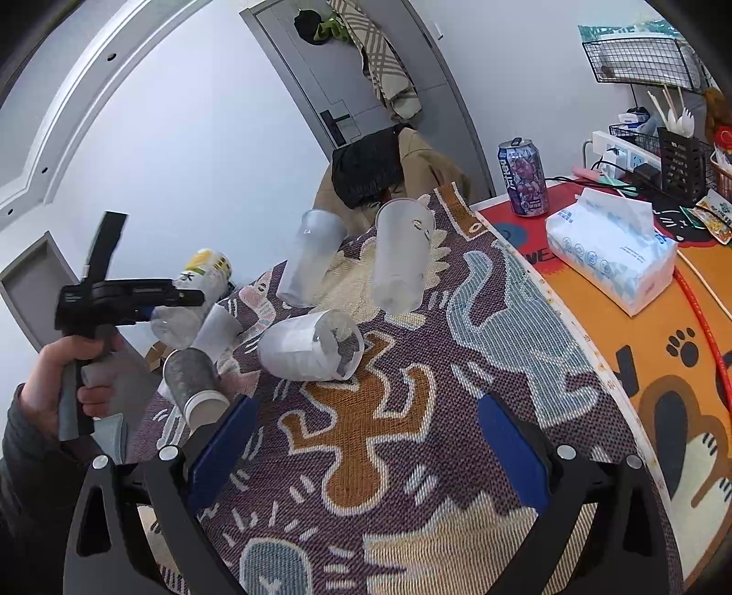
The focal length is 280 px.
- How far away from the viewer does the surface at x=428, y=171 sit? Round it.
- About 0.70m
- Is a bottle visible? True or false?
- True
- Estimate the distance that separates the surface at x=410, y=98 and the surface at x=390, y=208. Round it.
- About 1.26m
- Where in the image do you see a patterned cloth, and how far from the camera (in meters)?
- x=412, y=458, 0.19m
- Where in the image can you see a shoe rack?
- Can't see any shoe rack
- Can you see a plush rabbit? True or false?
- False
